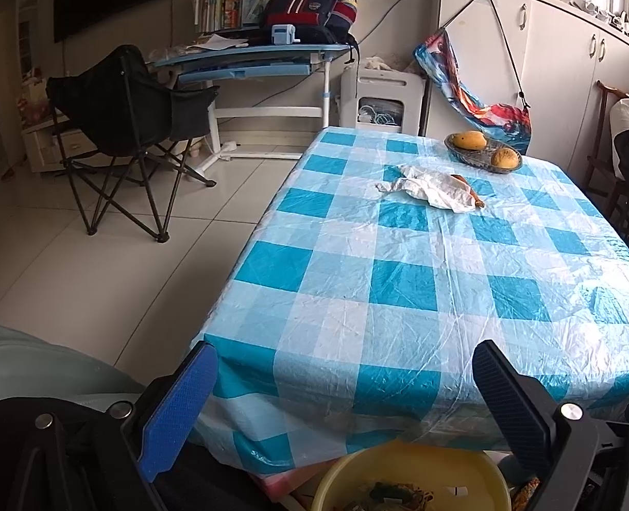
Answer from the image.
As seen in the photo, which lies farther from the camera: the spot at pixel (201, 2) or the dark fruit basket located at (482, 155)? spot at pixel (201, 2)
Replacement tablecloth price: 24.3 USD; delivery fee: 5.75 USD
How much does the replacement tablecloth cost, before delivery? The replacement tablecloth costs 24.3 USD.
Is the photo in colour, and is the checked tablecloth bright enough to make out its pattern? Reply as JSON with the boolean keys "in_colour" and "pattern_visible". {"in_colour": true, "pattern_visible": true}
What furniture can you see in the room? I can see a table with a checked cloth, a black folding chair, a blue-topped desk with white legs, white cupboards and part of a wooden chair.
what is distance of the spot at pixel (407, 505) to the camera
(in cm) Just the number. 37.0
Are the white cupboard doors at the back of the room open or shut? The white cupboard doors are shut.
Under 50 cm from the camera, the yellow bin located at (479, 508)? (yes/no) yes
